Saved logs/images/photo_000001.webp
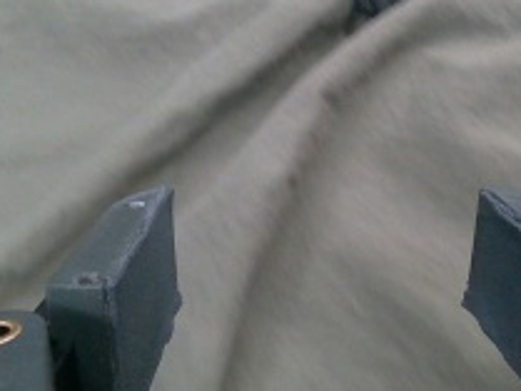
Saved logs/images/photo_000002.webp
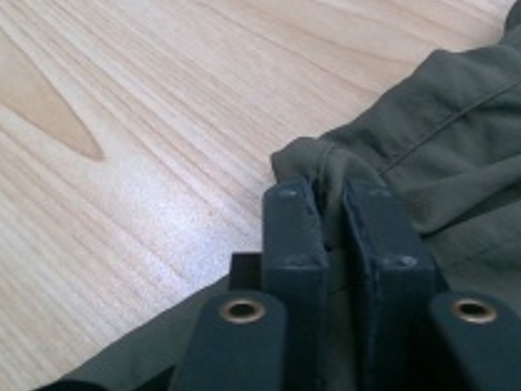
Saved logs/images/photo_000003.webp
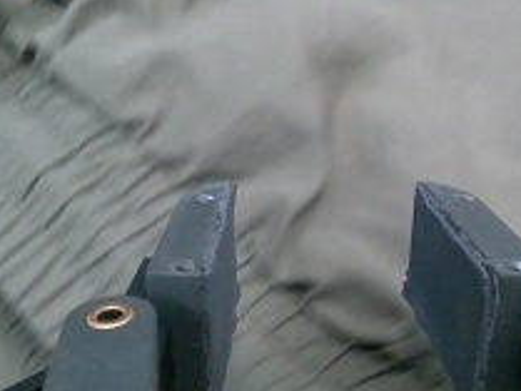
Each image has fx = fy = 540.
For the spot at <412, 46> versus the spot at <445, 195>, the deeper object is the spot at <412, 46>.
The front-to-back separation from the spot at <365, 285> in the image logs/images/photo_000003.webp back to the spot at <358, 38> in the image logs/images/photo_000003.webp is 2.8 inches.
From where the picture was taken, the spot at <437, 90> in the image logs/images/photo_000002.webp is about 4.8 inches away.
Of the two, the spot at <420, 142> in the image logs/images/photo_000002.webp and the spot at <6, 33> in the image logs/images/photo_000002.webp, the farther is the spot at <6, 33> in the image logs/images/photo_000002.webp.
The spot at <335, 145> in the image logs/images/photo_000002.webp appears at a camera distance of 4.6 inches.
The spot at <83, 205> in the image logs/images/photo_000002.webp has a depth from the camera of 4.9 inches.
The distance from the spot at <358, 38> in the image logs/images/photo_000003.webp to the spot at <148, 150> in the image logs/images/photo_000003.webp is 3.6 inches.
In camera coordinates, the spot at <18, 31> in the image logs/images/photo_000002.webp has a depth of 6.2 inches.
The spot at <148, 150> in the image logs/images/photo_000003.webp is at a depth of 7.7 inches.
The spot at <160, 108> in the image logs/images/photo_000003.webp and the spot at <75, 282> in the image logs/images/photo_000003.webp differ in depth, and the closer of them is the spot at <75, 282> in the image logs/images/photo_000003.webp.
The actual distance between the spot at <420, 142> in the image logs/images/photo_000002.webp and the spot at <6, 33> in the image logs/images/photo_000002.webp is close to 4.7 inches.
